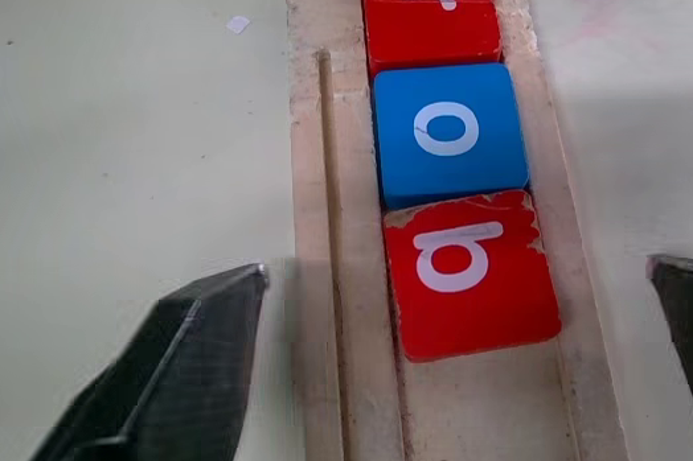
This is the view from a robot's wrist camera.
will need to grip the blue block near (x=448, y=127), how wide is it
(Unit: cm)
About 3.0 cm
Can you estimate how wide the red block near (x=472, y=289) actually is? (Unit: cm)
About 3.0 cm
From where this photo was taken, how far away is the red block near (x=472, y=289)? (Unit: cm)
About 9.9 cm
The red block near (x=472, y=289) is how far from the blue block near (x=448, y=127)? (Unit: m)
About 0.036 m
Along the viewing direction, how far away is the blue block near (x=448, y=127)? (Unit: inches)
About 4.4 in
